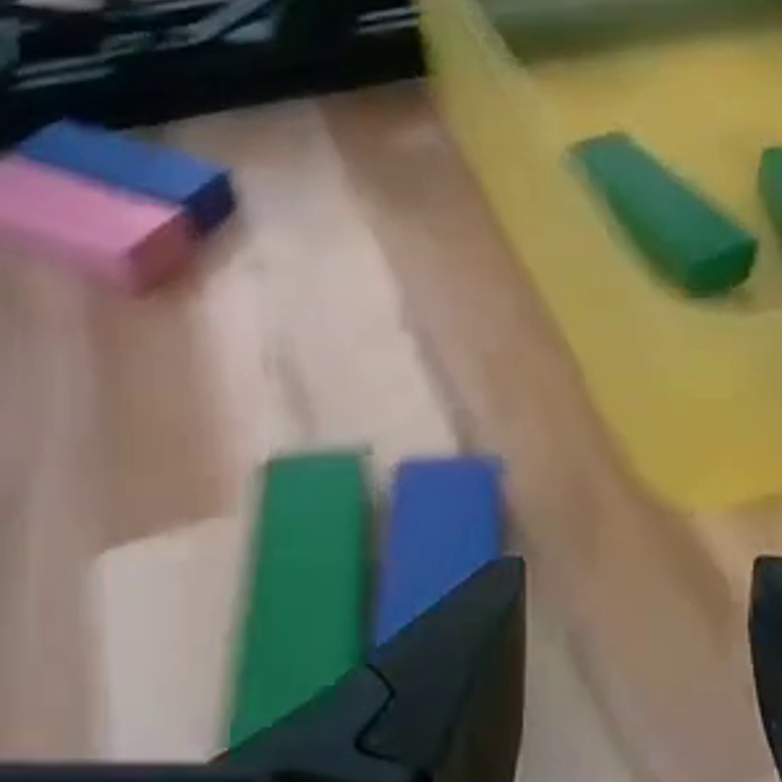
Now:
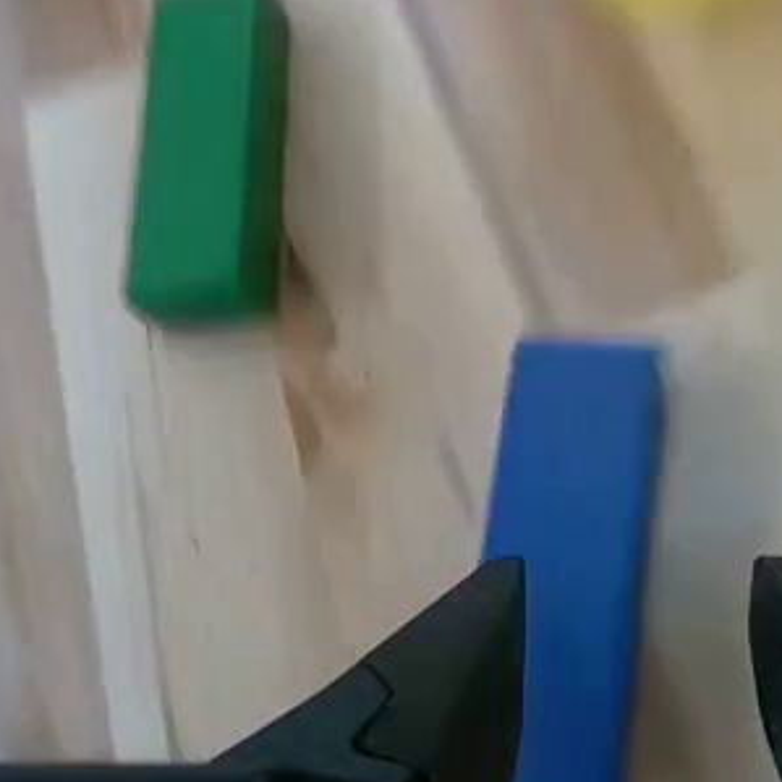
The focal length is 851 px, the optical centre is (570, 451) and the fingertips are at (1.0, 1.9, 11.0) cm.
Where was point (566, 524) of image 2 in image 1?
out of view
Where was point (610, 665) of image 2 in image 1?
out of view
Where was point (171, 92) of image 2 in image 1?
[280, 564]
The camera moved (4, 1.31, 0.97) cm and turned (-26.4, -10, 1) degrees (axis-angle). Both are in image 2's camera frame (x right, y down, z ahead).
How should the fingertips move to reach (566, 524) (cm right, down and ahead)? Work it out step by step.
In image 1: out of view, so can't triangulate
Depth by eye ≈ 12.8 cm
Right of the camera = (x - centre x) * depth / focal length = (566 - 570) * 12.8 / 851 = -0.1 cm
Down from the camera = (y - centre y) * depth / focal length = (524 - 451) * 12.8 / 851 = 1.1 cm
Offset = (right, down, depth) - fingertips = (-0.1, 1.1, 12.8) - (1.0, 1.9, 11.0) = (-1.1, -0.8, 1.8) cm
Between the fingers? no
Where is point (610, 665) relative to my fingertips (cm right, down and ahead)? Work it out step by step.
In image 1: out of view, so can't triangulate
Depth by eye ≈ 12.2 cm
Right of the camera = (x - centre x) * depth / focal length = (610 - 570) * 12.2 / 851 = 0.6 cm
Down from the camera = (y - centre y) * depth / focal length = (665 - 451) * 12.2 / 851 = 3.1 cm
Offset = (right, down, depth) - fingertips = (0.6, 3.1, 12.2) - (1.0, 1.9, 11.0) = (-0.4, 1.2, 1.2) cm
Between the fingers? maybe
